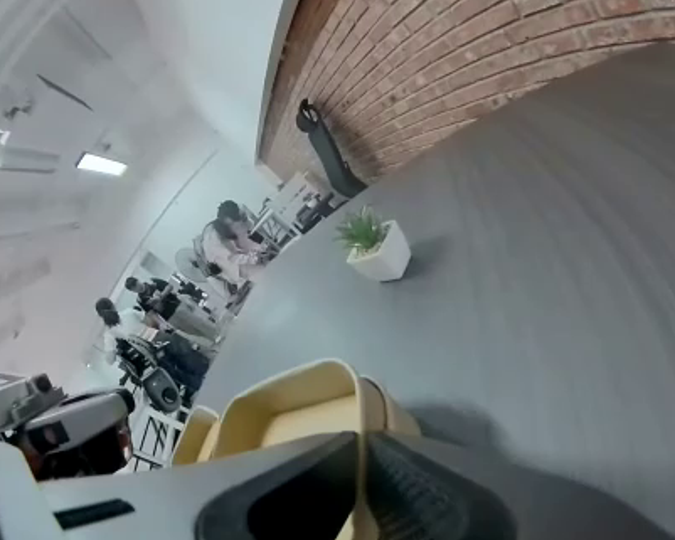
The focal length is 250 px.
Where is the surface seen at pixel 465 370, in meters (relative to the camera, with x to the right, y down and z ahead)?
(0.085, 0.066, 0.146)

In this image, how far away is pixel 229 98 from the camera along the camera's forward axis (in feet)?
7.145

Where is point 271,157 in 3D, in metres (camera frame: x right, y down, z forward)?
(-0.974, -1.671, 3.643)

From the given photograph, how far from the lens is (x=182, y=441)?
31.7 cm

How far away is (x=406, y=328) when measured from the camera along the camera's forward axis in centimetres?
21.3

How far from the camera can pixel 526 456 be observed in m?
0.086

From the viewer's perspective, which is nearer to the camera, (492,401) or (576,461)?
(576,461)

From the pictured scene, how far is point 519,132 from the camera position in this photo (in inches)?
11.70

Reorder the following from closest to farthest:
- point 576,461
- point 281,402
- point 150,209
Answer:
point 576,461
point 281,402
point 150,209

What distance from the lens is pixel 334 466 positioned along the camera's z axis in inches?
3.01

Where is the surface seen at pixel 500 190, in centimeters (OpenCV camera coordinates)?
(17.5, -9.2, 24.3)

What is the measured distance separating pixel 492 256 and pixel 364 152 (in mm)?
1647

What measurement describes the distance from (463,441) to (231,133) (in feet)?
14.120

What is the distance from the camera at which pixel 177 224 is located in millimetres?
4311

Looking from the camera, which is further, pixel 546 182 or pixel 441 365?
pixel 546 182

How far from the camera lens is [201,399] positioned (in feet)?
1.669

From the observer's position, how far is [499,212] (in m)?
0.223

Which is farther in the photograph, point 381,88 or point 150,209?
point 150,209

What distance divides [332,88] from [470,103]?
2.736 ft

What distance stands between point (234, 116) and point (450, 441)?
3.338 meters

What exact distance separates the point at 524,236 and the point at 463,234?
6.6cm

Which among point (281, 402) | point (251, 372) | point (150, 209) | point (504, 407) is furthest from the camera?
point (150, 209)

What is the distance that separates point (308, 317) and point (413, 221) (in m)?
0.202
